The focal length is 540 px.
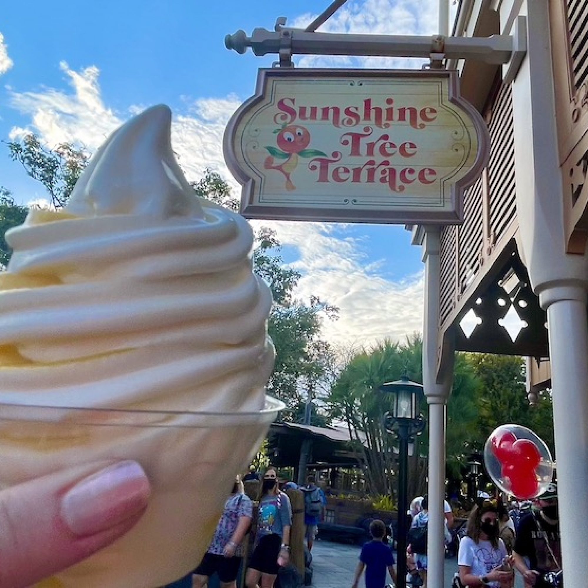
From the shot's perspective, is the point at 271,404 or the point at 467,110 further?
the point at 467,110

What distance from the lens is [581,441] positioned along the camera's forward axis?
2.25 m

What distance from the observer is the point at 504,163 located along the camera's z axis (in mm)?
3416

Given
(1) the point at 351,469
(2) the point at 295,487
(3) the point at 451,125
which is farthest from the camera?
(1) the point at 351,469

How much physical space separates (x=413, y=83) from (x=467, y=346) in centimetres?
309

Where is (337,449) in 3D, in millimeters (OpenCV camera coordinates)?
(1514, 5387, 18750)

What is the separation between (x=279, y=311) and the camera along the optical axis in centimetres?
1581

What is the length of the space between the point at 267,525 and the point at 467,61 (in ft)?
14.0

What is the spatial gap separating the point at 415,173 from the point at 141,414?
2.52 m

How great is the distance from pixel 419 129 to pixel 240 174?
98 centimetres

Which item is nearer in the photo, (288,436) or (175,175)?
(175,175)

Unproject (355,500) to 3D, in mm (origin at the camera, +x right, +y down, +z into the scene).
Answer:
(1683, 5650, 14773)

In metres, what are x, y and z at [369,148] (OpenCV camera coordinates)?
(0.41, -0.78, 2.92)

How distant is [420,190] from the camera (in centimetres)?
281

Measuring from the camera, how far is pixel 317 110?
2.99 meters

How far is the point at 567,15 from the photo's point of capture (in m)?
2.68

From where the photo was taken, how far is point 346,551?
11.7m

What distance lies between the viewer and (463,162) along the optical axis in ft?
9.18

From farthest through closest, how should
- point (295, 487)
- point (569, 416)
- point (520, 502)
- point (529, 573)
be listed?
1. point (520, 502)
2. point (295, 487)
3. point (529, 573)
4. point (569, 416)

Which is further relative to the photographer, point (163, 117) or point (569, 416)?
point (569, 416)

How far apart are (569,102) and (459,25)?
1913 millimetres

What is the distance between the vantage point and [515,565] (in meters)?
4.12

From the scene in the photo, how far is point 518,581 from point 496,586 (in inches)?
236
